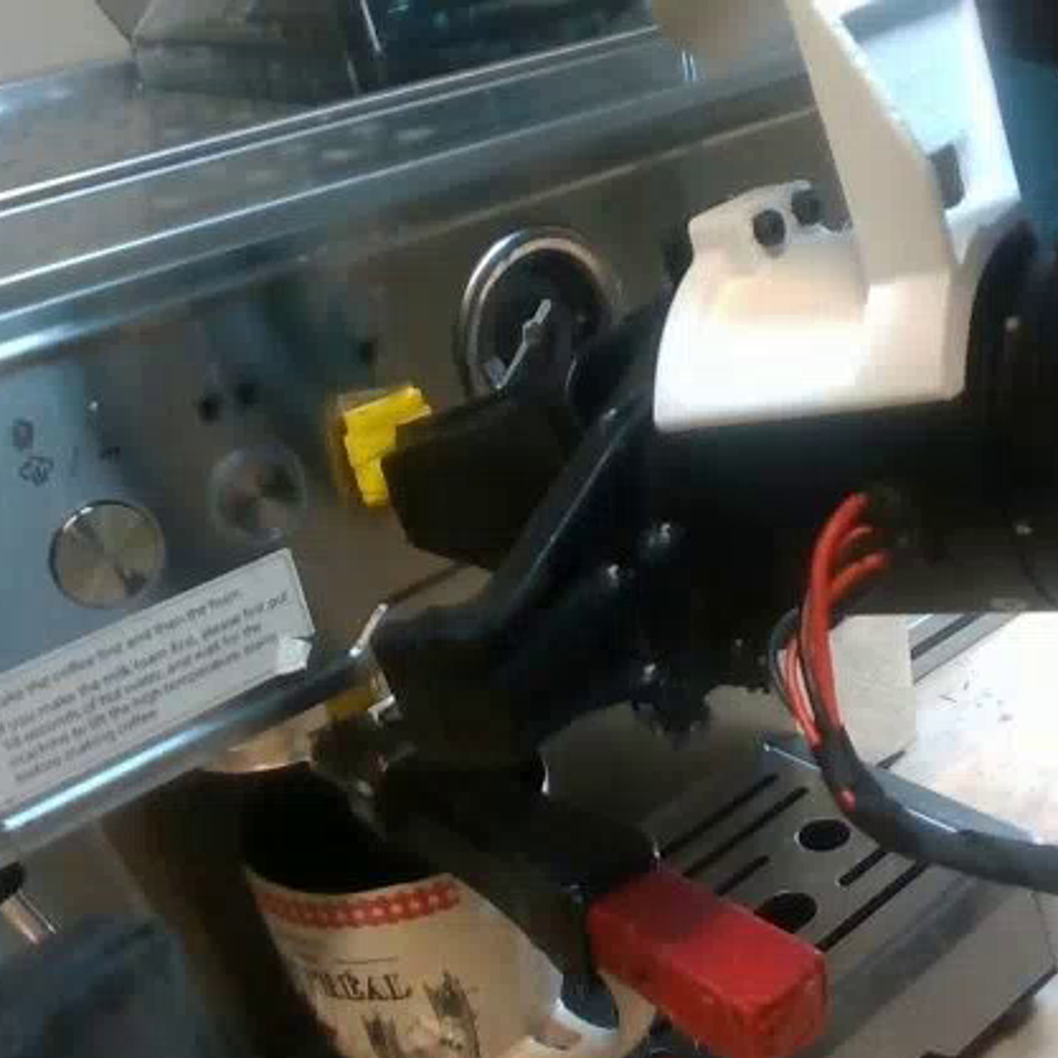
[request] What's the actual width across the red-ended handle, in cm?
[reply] 2.6 cm.
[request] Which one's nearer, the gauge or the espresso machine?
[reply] The espresso machine.
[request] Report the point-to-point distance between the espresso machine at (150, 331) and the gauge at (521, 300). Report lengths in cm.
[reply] 8.3 cm.
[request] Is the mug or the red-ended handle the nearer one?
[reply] The red-ended handle.
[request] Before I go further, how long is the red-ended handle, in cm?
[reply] 5.1 cm.
